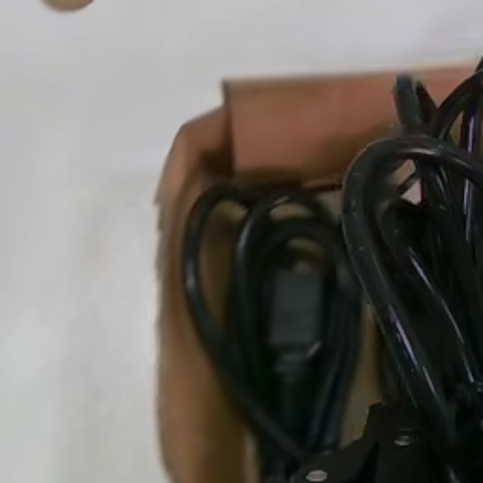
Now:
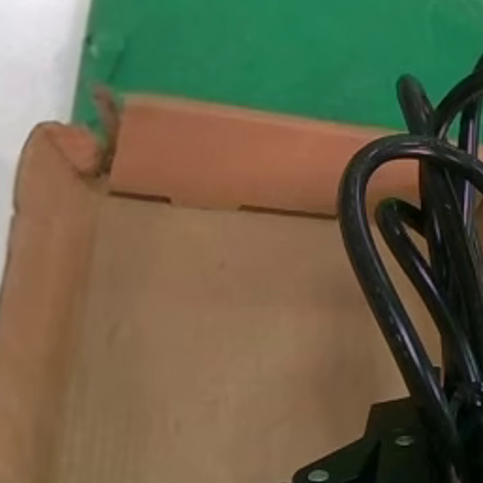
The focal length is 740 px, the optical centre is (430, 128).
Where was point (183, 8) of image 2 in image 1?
out of view
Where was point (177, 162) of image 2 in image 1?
out of view
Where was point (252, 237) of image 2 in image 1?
out of view
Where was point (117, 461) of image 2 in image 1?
out of view
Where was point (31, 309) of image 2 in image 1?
out of view
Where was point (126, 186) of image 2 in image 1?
out of view
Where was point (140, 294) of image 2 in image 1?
out of view
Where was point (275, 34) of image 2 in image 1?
out of view
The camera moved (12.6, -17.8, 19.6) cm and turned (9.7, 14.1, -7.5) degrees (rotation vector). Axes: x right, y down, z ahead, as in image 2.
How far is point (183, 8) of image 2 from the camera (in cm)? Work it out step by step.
Same point in image 1: out of view, so can't triangulate
Depth by eye ≈ 38.3 cm
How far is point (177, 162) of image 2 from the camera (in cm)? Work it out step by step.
Same point in image 1: out of view, so can't triangulate
Depth by eye ≈ 30.6 cm
